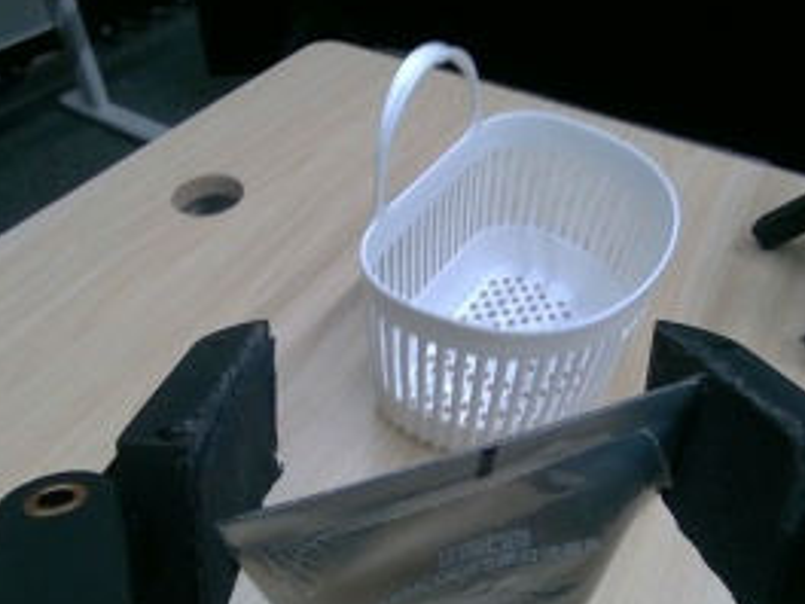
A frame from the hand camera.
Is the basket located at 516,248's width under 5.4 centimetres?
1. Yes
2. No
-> 2
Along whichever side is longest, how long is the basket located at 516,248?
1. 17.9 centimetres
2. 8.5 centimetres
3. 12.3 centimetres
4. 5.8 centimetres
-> 1
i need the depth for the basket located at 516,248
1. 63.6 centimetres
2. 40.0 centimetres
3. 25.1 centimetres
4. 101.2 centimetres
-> 2
